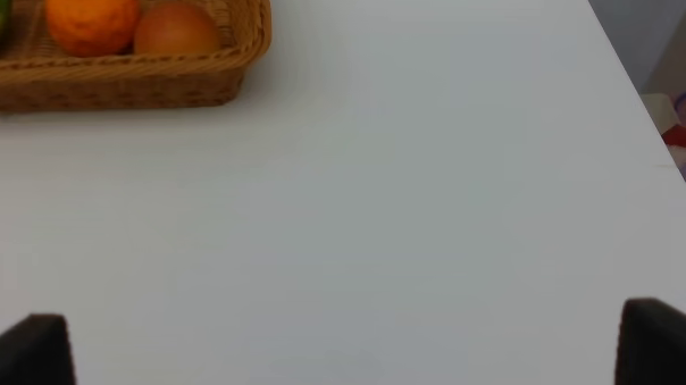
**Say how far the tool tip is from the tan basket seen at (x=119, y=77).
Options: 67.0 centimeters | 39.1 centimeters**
39.1 centimeters

